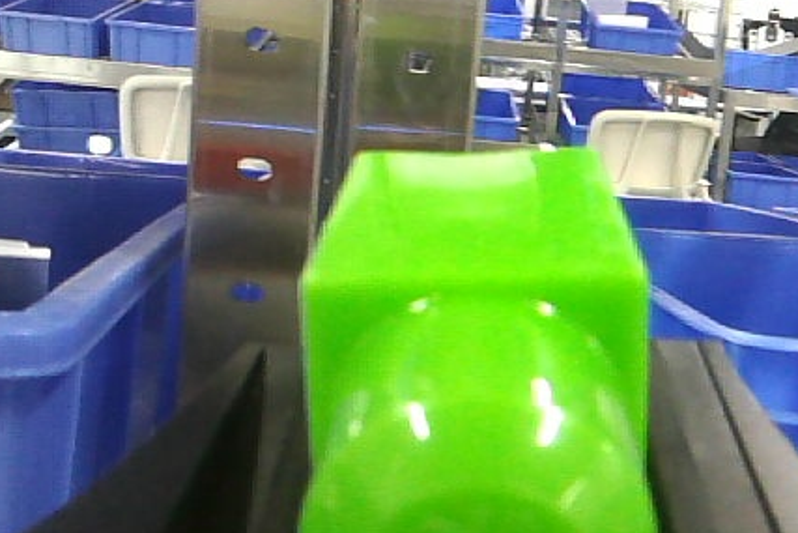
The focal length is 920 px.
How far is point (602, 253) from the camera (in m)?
0.09
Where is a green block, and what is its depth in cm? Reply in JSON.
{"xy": [477, 294], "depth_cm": 8.6}
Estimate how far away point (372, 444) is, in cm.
7.7
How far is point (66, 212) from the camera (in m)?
0.67
